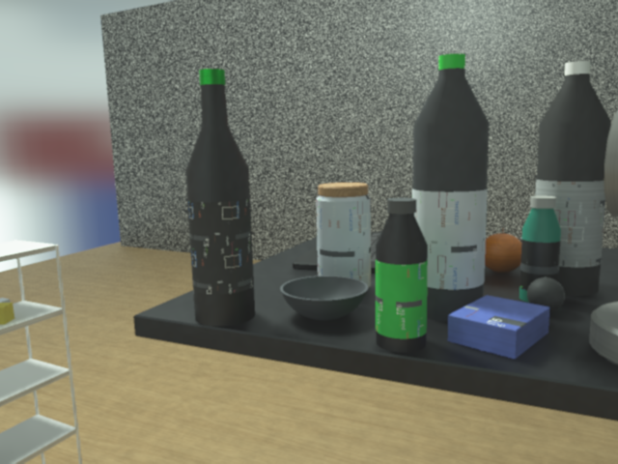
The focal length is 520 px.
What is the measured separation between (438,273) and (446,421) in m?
1.693

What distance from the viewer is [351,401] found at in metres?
2.275

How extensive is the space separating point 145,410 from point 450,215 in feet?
6.637

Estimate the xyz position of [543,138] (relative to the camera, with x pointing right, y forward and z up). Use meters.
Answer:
(0.320, 0.709, 0.127)

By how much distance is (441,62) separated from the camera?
1.982 feet

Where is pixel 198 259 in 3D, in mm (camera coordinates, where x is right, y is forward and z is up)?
(-131, 617, -33)

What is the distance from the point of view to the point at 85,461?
188.9cm

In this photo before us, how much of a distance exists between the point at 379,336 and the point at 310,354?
0.259 ft

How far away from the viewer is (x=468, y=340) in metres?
0.542

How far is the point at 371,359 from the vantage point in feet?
1.770

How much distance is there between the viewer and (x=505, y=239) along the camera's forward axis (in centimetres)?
81.6

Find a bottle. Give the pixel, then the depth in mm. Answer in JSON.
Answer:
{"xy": [575, 176], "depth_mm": 681}

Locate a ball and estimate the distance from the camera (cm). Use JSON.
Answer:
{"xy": [546, 293], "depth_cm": 62.4}

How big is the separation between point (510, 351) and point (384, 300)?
132 mm

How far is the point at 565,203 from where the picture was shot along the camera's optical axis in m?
0.692

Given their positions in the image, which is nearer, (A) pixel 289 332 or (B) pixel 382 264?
(B) pixel 382 264

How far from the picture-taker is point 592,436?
1.969 metres
